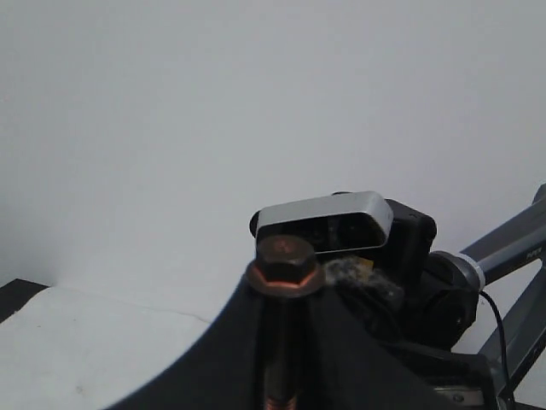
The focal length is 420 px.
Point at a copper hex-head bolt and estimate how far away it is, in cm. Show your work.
Pixel: (285, 269)
Edges: (249, 266), (319, 266)
Apparent span = 319 - 249 = 70 px
Physical span ≈ 1.7 cm
Distance from the camera = focal length × physical span / apparent span = 420 × 1.7 / 70 = 10.2 cm
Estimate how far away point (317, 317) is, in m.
0.091
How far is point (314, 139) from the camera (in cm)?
57.1
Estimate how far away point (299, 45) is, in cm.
52.8
